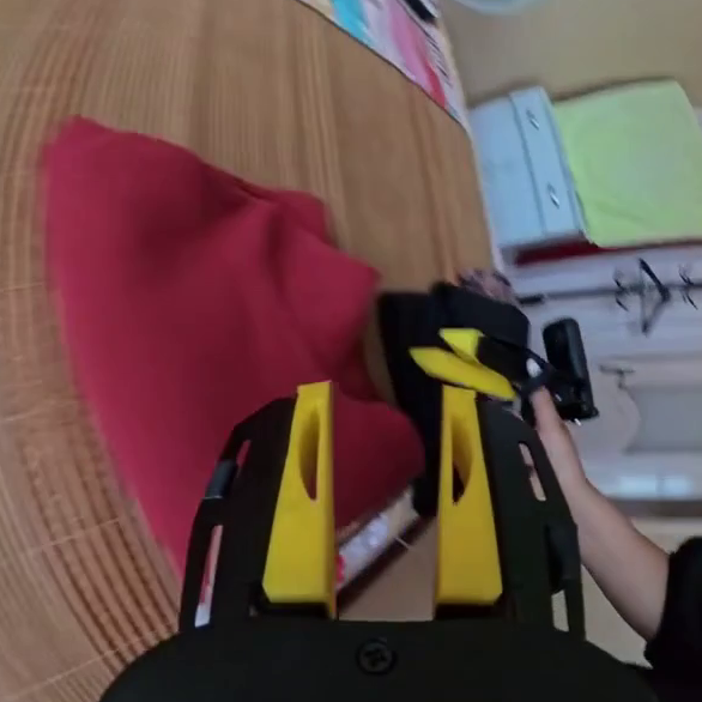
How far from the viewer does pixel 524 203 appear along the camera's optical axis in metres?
1.659

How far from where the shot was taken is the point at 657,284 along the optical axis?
1.509 m

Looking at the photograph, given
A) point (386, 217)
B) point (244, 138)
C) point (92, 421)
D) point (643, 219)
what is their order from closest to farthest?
point (92, 421) < point (244, 138) < point (386, 217) < point (643, 219)

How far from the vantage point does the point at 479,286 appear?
0.734 meters

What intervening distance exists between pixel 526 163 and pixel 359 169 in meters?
1.689

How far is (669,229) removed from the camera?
129.6cm

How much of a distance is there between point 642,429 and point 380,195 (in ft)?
7.417

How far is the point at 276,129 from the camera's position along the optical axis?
0.368 meters

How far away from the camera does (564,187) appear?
1.502 m

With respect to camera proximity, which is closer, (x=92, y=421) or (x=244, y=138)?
(x=92, y=421)

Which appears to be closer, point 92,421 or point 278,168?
point 92,421

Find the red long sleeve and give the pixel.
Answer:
[194, 312]

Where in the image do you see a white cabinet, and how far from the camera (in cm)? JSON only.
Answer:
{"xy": [524, 179], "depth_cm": 163.1}

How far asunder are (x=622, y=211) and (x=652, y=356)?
0.916 meters

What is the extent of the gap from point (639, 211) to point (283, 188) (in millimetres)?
2064

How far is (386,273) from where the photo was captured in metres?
0.501

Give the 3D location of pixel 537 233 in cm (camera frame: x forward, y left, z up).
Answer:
(164.0, -100.7, 68.4)

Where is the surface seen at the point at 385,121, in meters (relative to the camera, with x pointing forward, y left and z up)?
(0.548, -0.051, 0.425)

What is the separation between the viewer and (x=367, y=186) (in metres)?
0.490
